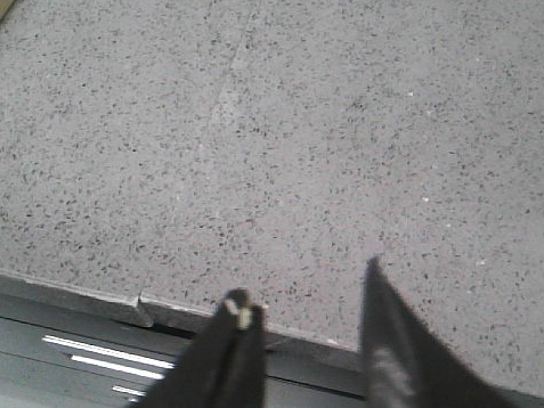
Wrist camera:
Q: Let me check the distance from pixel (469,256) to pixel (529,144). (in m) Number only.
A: 0.085
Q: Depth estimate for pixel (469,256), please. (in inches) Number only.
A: 11.4
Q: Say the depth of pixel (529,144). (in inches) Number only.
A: 12.6
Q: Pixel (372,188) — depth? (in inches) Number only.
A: 12.2
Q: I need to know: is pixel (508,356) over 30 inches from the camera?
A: nope
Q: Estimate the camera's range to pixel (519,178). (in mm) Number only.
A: 311
